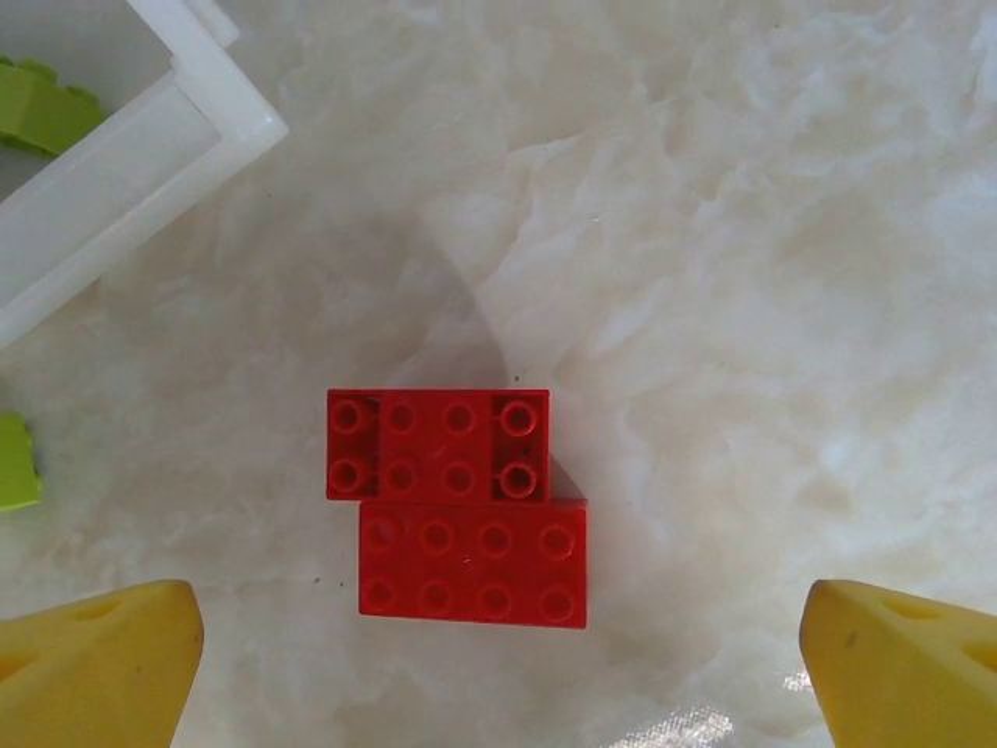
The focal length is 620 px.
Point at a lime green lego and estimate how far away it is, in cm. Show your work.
Location: (19, 479)
Endpoints: (20, 418), (20, 507)
Apparent size = 507 − 418 = 89 px
Physical size ≈ 3.1 cm
Depth = focal length × physical size ÷ apparent size = 620 × 3.1 ÷ 89 = 21.6 cm
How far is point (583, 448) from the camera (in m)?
0.18
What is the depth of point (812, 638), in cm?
9.3
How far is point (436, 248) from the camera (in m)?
0.19
